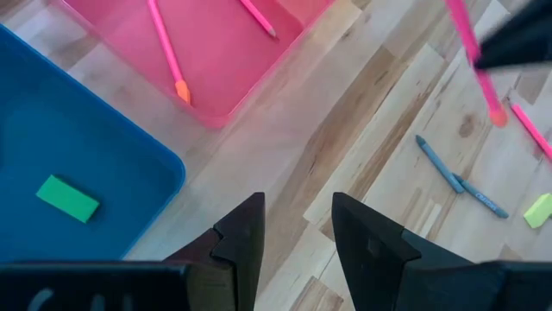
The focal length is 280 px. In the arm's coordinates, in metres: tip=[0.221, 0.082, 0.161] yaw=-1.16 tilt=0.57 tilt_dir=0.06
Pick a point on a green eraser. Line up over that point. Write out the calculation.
Green eraser: pixel (56, 193)
Spot straight below the gripper: (252, 209)
Gap right in the picture ≈ -0.171 m
Gap up in the picture ≈ 0.015 m
Picture right, in the arm's axes = (cos(yaw), sin(yaw)) = (cos(-1.16), sin(-1.16)) = (0.399, -0.917)
Picture up, in the arm's axes = (-sin(yaw), cos(yaw)) = (0.917, 0.399)
Move = gap right × picture right + gap up × picture up = -0.171 × (0.399, -0.917) + 0.015 × (0.917, 0.399) = (-0.054, 0.163) m
New position = tip + move = (0.221, 0.082) + (-0.054, 0.163) = (0.167, 0.245) m
Distance to move = √((-0.054)² + 0.163²) = 0.172 m
Lined up to begin with (within 0.02 m)? 0.172 ≥ 0.02, so no
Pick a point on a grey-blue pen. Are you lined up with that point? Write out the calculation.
Grey-blue pen: pixel (420, 141)
Spot straight below the gripper: (252, 209)
Gap right in the picture ≈ 0.199 m
Gap up in the picture ≈ 0.078 m
Picture right, in the arm's axes = (cos(yaw), sin(yaw)) = (cos(-1.16), sin(-1.16)) = (0.399, -0.917)
Picture up, in the arm's axes = (-sin(yaw), cos(yaw)) = (0.917, 0.399)
Move = gap right × picture right + gap up × picture up = 0.199 × (0.399, -0.917) + 0.078 × (0.917, 0.399) = (0.151, -0.151) m
New position = tip + move = (0.221, 0.082) + (0.151, -0.151) = (0.372, -0.069) m
Distance to move = √(0.151² + (-0.151)²) = 0.214 m
Lined up (within 0.02 m)? 0.214 ≥ 0.02, so no
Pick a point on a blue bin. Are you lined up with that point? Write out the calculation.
Blue bin: pixel (70, 139)
Spot straight below the gripper: (252, 209)
Gap right in the picture ≈ -0.168 m
Gap up in the picture ≈ 0.063 m
Picture right, in the arm's axes = (cos(yaw), sin(yaw)) = (cos(-1.16), sin(-1.16)) = (0.399, -0.917)
Picture up, in the arm's axes = (-sin(yaw), cos(yaw)) = (0.917, 0.399)
Move = gap right × picture right + gap up × picture up = -0.168 × (0.399, -0.917) + 0.063 × (0.917, 0.399) = (-0.009, 0.179) m
New position = tip + move = (0.221, 0.082) + (-0.009, 0.179) = (0.212, 0.261) m
Distance to move = √((-0.009)² + 0.179²) = 0.179 m
Lined up (within 0.02 m)? 0.179 ≥ 0.02, so no
